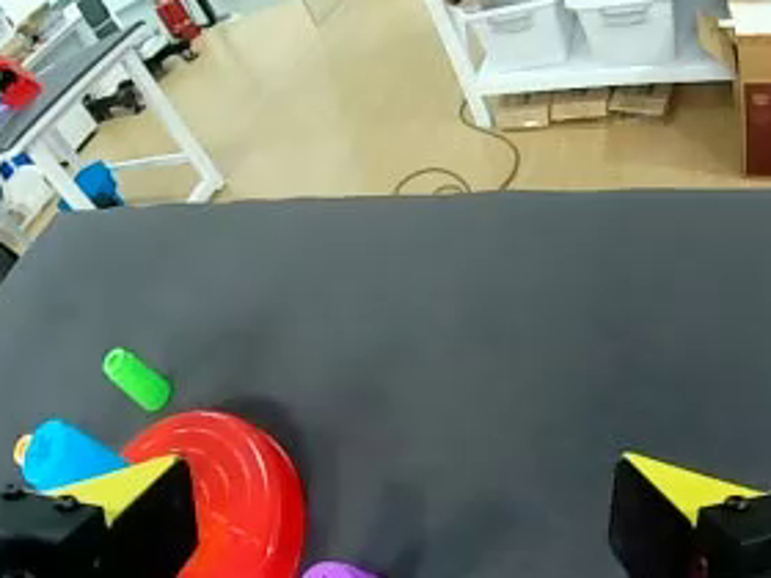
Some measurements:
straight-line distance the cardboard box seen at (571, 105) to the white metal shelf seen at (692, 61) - 386mm
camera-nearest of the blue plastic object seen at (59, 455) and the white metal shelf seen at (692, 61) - the blue plastic object
